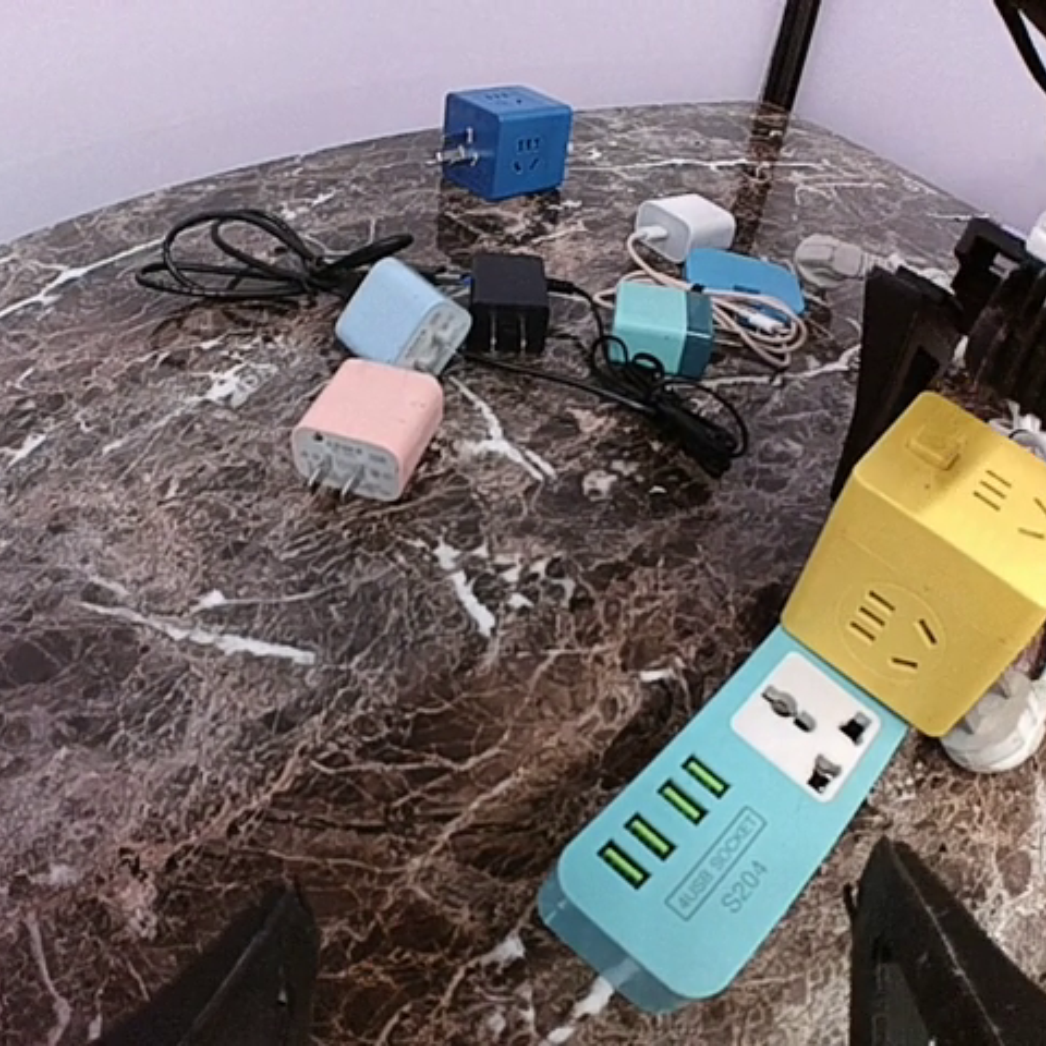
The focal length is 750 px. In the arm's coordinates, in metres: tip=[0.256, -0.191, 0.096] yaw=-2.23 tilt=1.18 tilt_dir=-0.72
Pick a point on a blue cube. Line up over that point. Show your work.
Blue cube: at (506, 131)
Spot straight below the gripper: (496, 999)
Offset right in the picture ≈ -0.012 m
Offset up in the picture ≈ 0.425 m
Picture right, in the arm's axes = (cos(yaw), sin(yaw)) = (cos(-2.23), sin(-2.23)) = (-0.612, -0.790)
Picture up, in the arm's axes = (-sin(yaw), cos(yaw)) = (0.790, -0.612)
Move = offset right * picture right + offset up * picture up = -0.012 * (-0.612, -0.790) + 0.425 * (0.790, -0.612) = (0.343, -0.251) m
New position = tip + move = (0.256, -0.191) + (0.343, -0.251) = (0.599, -0.442) m
Length of the move = sqrt(0.343^2 + (-0.251)^2) = 0.425 m
Lined up before the move (within 0.02 m)? 0.425 >= 0.02, so no
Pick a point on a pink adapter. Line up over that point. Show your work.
Pink adapter: at (360, 441)
Spot straight below the gripper: (496, 999)
Offset right in the picture ≈ -0.051 m
Offset up in the picture ≈ 0.163 m
Picture right, in the arm's axes = (cos(yaw), sin(yaw)) = (cos(-2.23), sin(-2.23)) = (-0.612, -0.790)
Picture up, in the arm's axes = (-sin(yaw), cos(yaw)) = (0.790, -0.612)
Move = offset right * picture right + offset up * picture up = -0.051 * (-0.612, -0.790) + 0.163 * (0.790, -0.612) = (0.160, -0.059) m
New position = tip + move = (0.256, -0.191) + (0.160, -0.059) = (0.416, -0.250) m
Length of the move = sqrt(0.160^2 + (-0.059)^2) = 0.171 m
Lined up before the move (within 0.02 m)? 0.171 >= 0.02, so no
